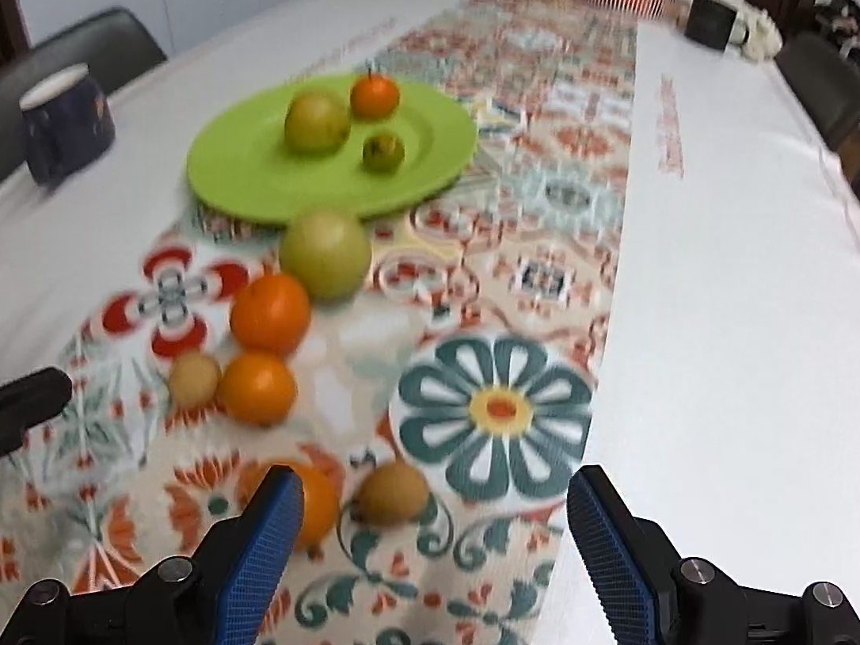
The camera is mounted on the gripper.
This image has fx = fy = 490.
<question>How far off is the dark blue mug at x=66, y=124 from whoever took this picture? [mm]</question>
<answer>It's about 312 mm away.</answer>
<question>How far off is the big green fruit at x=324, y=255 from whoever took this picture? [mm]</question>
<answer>It's about 235 mm away.</answer>
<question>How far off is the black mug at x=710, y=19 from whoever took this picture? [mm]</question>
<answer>It's about 624 mm away.</answer>
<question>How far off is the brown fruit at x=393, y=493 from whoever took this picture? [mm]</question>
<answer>It's about 178 mm away.</answer>
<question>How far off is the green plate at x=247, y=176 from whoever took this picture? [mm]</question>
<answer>It's about 322 mm away.</answer>
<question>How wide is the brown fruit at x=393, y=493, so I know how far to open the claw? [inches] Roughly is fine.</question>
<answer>That'd be about 1 in.</answer>
